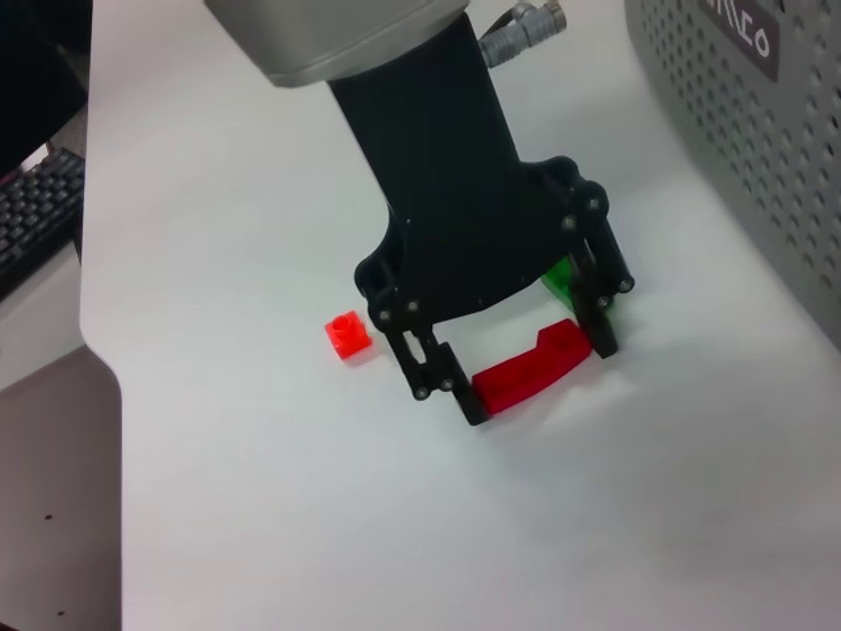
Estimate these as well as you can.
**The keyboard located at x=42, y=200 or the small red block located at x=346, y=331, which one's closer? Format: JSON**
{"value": "small red block"}

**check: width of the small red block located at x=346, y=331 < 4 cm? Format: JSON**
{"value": true}

